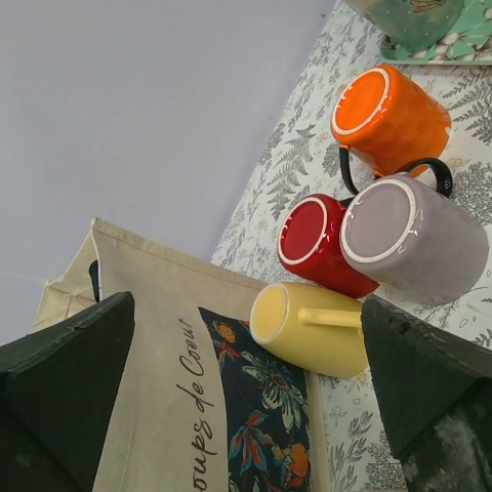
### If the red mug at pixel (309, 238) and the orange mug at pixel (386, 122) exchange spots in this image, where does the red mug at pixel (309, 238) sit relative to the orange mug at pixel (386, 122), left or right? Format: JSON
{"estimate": "right"}

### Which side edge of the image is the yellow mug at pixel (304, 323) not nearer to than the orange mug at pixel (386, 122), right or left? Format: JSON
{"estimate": "right"}

